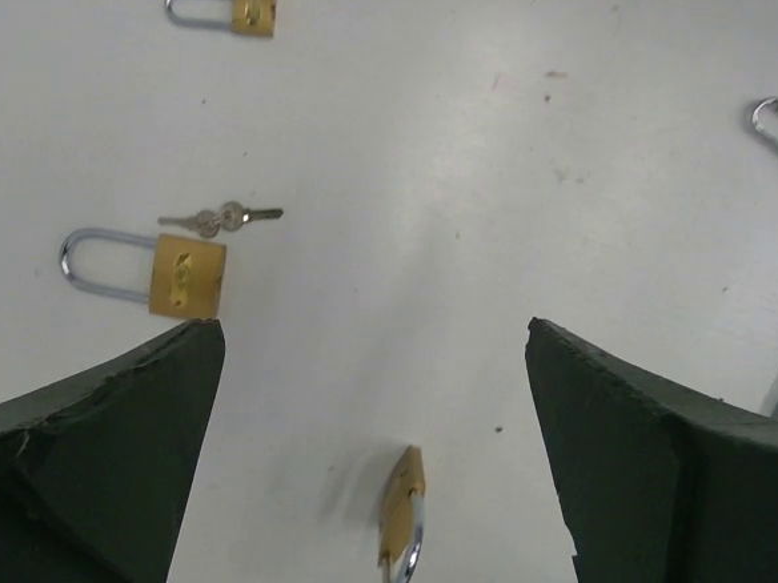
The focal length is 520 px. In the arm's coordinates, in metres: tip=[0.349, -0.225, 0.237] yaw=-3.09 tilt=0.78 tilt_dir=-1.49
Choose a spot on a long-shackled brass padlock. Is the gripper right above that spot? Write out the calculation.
Long-shackled brass padlock: at (253, 3)
Going straight down, the gripper lands at: (386, 263)
Error right in the image: about -0.087 m
Error up in the image: about 0.172 m
Image right, in the arm's axes = (cos(yaw), sin(yaw)) = (cos(-3.09), sin(-3.09)) = (-0.999, -0.052)
Image up, in the arm's axes = (-sin(yaw), cos(yaw)) = (0.052, -0.999)
Move = error right * image right + error up * image up = -0.087 * (-0.999, -0.052) + 0.172 * (0.052, -0.999) = (0.096, -0.167) m
Goal = tip + move = (0.349, -0.225) + (0.096, -0.167) = (0.445, -0.392) m
Length of the move = sqrt(0.096^2 + (-0.167)^2) = 0.193 m
Lined up (within 0.02 m)? 0.193 >= 0.02, so no
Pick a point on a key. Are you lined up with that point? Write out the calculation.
Key: at (235, 216)
Going straight down, the gripper lands at: (386, 263)
Error right in the image: about -0.105 m
Error up in the image: about 0.033 m
Image right, in the arm's axes = (cos(yaw), sin(yaw)) = (cos(-3.09), sin(-3.09)) = (-0.999, -0.052)
Image up, in the arm's axes = (-sin(yaw), cos(yaw)) = (0.052, -0.999)
Move = error right * image right + error up * image up = -0.105 * (-0.999, -0.052) + 0.033 * (0.052, -0.999) = (0.107, -0.028) m
Goal = tip + move = (0.349, -0.225) + (0.107, -0.028) = (0.456, -0.253) m
Length of the move = sqrt(0.107^2 + (-0.028)^2) = 0.111 m
Lined up (within 0.02 m)? 0.111 >= 0.02, so no
